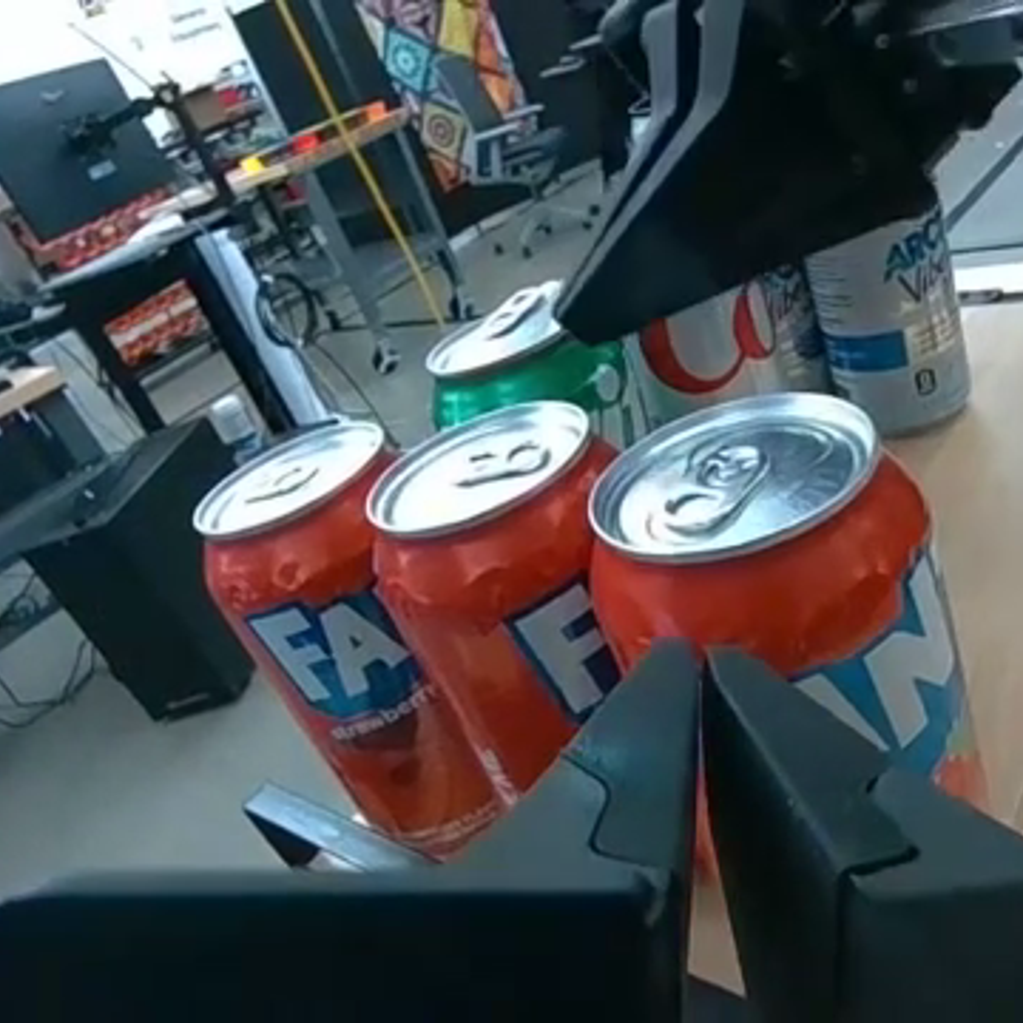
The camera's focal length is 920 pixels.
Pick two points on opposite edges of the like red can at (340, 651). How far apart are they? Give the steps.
Physical size ≈ 11.7 cm
Opposite edges: (278, 447), (398, 839)
Apparent size = √((398 - 278)² + (839 - 447)²) = 410 px
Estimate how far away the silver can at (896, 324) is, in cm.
35.9
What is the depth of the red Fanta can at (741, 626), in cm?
16.2
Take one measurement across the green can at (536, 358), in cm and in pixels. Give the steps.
Physical size ≈ 6.2 cm
Opposite edges: (434, 347), (626, 369)
Apparent size = √((626 - 434)² + (369 - 347)²) = 193 px
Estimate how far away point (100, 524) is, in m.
2.02
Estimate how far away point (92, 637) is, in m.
2.17
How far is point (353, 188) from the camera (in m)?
4.19
